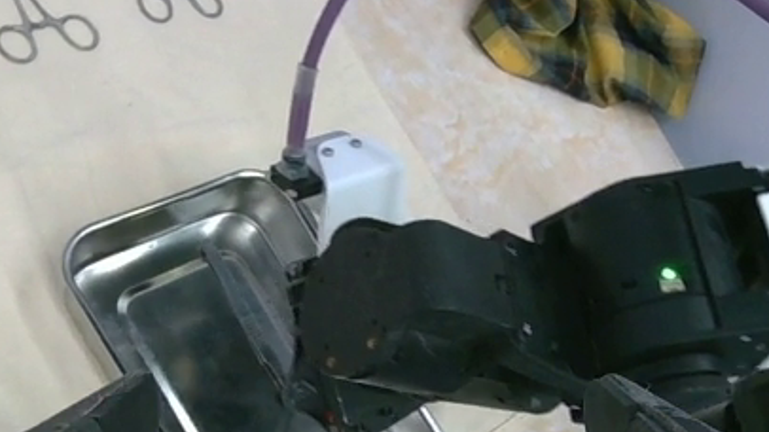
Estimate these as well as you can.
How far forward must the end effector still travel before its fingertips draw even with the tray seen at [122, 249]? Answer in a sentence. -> Counting only the direction the gripper points, the tray seen at [122, 249] is ahead of the jaw tips by 0.237 metres.
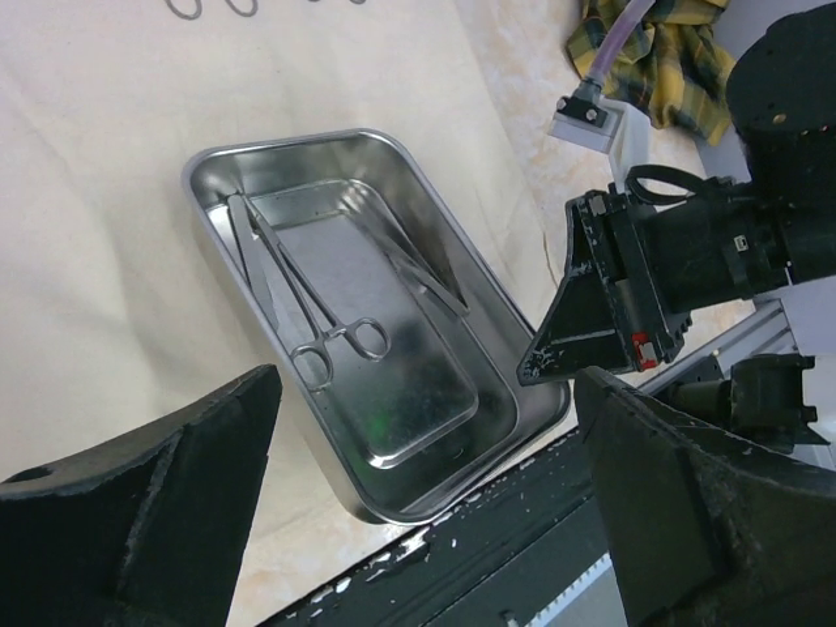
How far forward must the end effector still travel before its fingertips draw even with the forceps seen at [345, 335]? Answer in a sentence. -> Counting only the direction the gripper points, the forceps seen at [345, 335] is ahead of the jaw tips by 0.141 metres.
